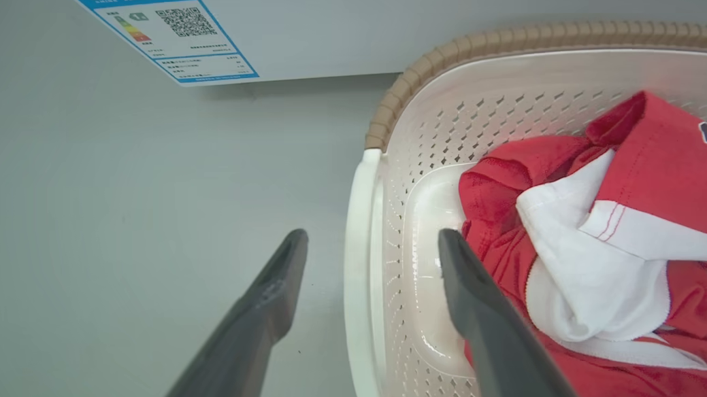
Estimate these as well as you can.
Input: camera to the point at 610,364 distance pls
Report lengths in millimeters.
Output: Around 163 mm.
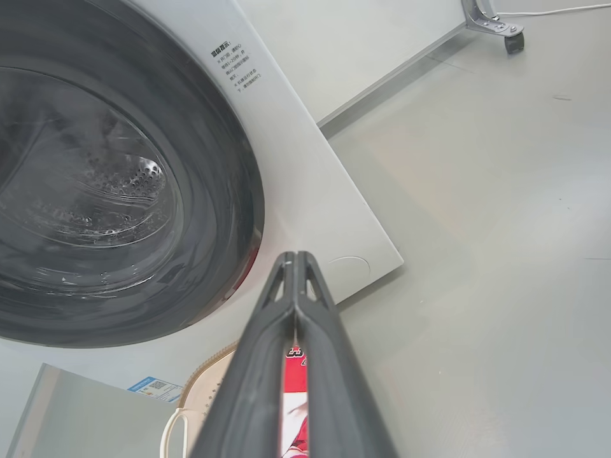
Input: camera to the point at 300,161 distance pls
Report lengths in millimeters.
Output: Around 414 mm.
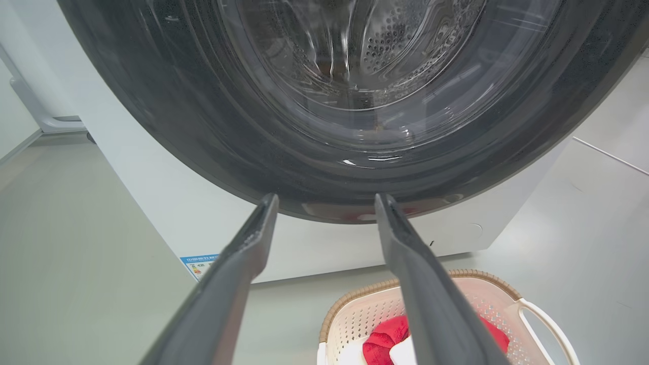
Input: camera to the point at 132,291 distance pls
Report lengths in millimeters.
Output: Around 464 mm.
